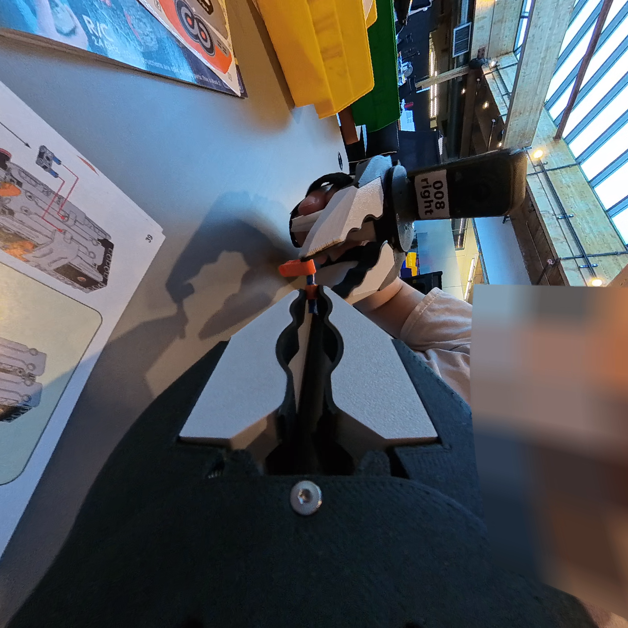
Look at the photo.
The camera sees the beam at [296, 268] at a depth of 5.8 inches.
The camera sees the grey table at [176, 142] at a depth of 6.6 inches.
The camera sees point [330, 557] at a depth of 1.7 inches.
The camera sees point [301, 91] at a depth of 13.0 inches.
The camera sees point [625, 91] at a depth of 185.1 inches.
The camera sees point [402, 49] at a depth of 177.3 inches.
